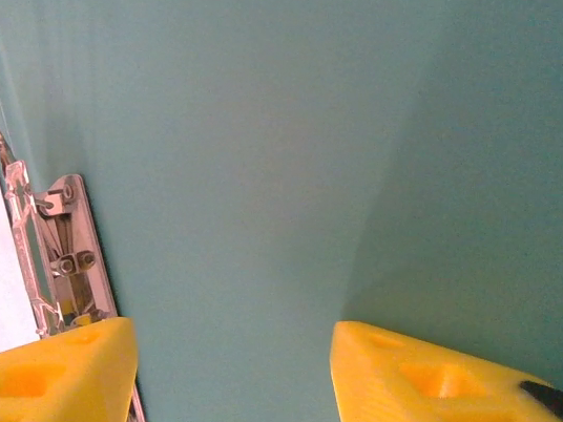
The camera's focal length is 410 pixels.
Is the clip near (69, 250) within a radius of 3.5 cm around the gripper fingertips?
No

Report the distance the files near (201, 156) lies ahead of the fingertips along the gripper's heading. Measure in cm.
About 3.4 cm

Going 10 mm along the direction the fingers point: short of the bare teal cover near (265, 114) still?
Yes

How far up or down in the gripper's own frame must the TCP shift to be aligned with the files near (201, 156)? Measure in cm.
Up: 3.1 cm

